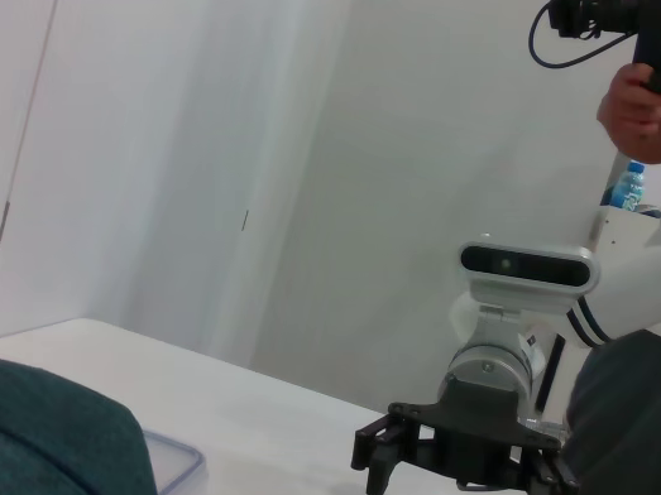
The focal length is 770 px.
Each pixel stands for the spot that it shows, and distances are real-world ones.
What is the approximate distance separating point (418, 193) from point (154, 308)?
92.7cm

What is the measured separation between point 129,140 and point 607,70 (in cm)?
133.6

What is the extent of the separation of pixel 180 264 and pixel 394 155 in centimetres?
84.4

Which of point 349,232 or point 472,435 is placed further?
point 349,232

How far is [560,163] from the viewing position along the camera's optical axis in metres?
1.910

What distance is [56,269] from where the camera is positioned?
2.881 ft

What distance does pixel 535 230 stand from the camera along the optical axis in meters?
1.926

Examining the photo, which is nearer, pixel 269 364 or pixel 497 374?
pixel 497 374

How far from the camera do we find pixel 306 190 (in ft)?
6.524

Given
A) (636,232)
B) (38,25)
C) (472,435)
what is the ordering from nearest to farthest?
1. (472,435)
2. (38,25)
3. (636,232)

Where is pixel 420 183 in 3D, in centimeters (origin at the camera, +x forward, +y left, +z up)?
(195.4, -22.8, 16.2)

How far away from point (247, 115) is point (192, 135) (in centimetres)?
24.2

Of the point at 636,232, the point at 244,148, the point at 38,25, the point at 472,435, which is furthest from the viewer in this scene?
the point at 636,232

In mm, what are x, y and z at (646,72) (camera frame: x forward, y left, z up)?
(831, -337, 187)

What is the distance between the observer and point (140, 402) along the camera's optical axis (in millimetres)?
753

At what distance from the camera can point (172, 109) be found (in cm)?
106.0

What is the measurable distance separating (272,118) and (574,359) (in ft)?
3.143

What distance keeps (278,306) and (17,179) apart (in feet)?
4.224

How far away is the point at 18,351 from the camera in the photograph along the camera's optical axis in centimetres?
79.4

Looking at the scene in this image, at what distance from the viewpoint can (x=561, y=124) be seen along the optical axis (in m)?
1.904

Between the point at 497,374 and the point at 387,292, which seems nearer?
the point at 497,374

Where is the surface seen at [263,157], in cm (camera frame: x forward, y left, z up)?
(155.3, 13.5, 18.3)

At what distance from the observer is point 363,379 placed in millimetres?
2002
